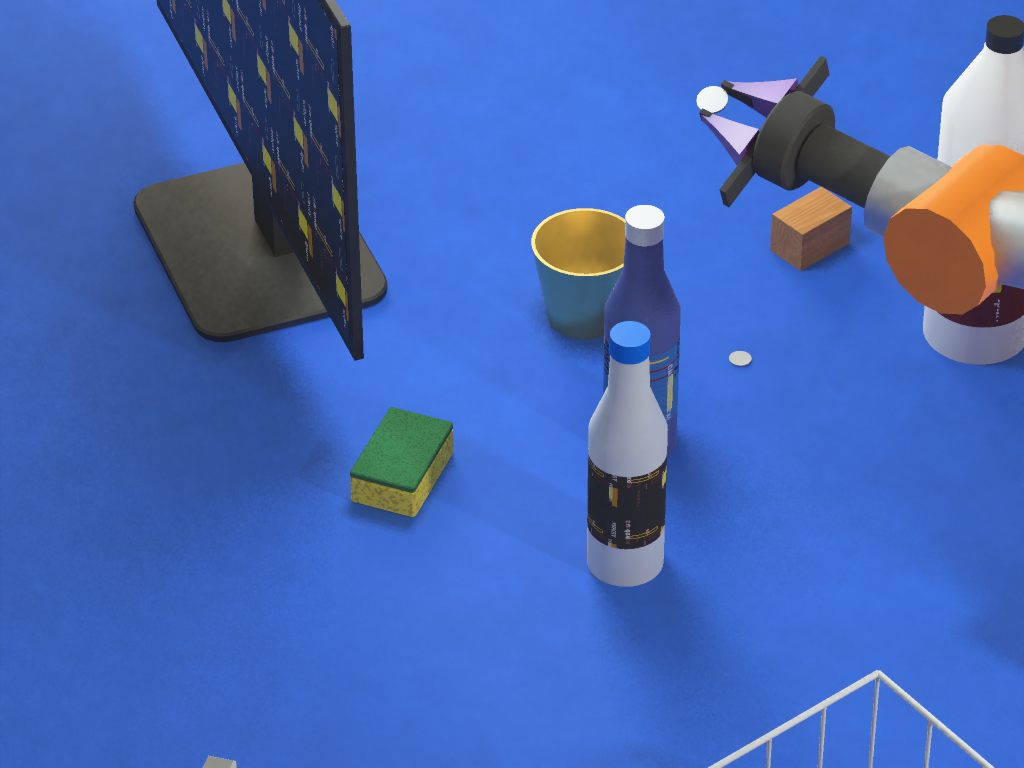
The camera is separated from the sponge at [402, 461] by 9.8 feet.
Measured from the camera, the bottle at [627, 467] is 9.3 feet away.
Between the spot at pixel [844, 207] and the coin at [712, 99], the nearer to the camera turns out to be the coin at [712, 99].
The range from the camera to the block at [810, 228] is 10.5 feet.
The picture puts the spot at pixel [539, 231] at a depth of 10.3 feet.
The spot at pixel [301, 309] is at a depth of 10.4 feet.
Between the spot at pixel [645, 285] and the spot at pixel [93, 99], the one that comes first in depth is the spot at pixel [645, 285].
